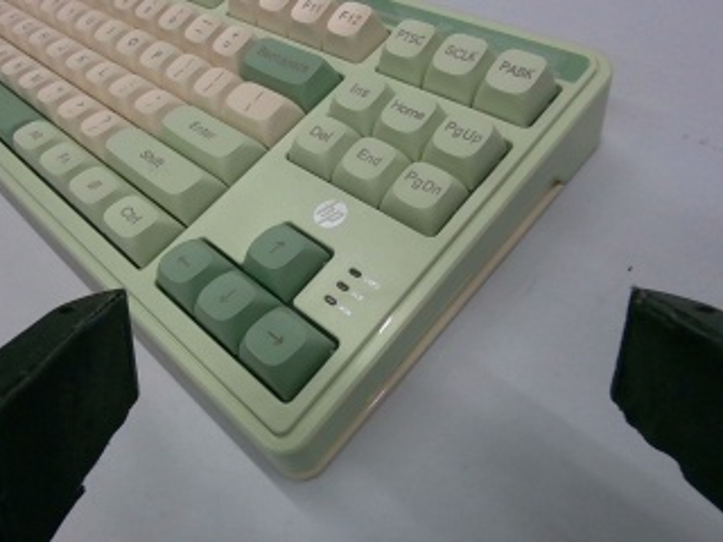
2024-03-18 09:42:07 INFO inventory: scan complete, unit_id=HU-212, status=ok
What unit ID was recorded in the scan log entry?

The recorded unit ID was HU-212.

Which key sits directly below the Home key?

The End key

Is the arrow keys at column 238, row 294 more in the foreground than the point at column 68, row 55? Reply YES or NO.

YES.

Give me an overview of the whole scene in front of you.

A light green keyboard with cream, pale green and dark green keycaps rests at an angle on a plain, pale surface. Its navigation and arrow keys are in view, along with a white hp logo. Your dark gripper jaws show at the left and right edges, and the surface to the right of the keyboard is mostly bare.

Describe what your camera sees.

A green and cream keyboard lies on a pale surface, with the two dark jaws of a gripper at the sides of the view.

